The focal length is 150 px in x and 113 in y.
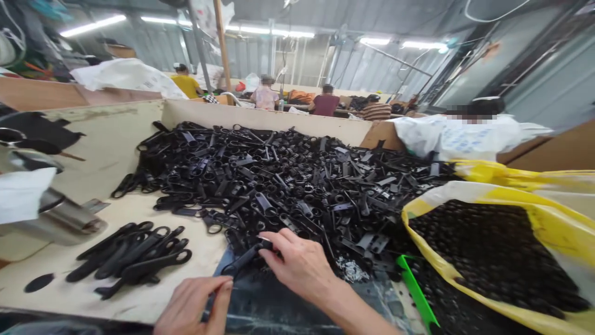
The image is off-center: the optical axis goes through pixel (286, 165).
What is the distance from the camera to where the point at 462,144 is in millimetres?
477

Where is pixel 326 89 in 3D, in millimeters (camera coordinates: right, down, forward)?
(575, -1467, 2121)

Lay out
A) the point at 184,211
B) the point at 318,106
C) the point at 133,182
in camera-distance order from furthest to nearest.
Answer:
1. the point at 318,106
2. the point at 133,182
3. the point at 184,211

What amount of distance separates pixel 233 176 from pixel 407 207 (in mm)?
473

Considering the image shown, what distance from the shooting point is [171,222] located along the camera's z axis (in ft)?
1.228

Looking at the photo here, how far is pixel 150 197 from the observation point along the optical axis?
0.435 m

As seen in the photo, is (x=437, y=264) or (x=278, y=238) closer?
(x=278, y=238)

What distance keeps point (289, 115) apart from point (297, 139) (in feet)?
0.373

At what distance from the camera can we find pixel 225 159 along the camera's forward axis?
0.503 metres

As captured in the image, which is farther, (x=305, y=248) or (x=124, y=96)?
(x=124, y=96)

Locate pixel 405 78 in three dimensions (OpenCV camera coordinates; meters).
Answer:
(1.969, -1.929, 2.414)

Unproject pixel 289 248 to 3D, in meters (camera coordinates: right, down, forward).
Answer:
(0.005, 0.175, 0.237)

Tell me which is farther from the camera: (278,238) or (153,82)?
(153,82)

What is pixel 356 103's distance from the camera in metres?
2.756

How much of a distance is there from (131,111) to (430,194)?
83.8cm

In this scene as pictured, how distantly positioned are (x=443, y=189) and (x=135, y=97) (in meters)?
1.009

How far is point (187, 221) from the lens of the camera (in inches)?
15.02

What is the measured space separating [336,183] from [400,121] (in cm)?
39.0

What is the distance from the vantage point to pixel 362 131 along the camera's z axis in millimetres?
551

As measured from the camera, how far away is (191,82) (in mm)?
2117

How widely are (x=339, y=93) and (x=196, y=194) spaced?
3.378m

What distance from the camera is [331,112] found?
7.039ft

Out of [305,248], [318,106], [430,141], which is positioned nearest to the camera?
[305,248]
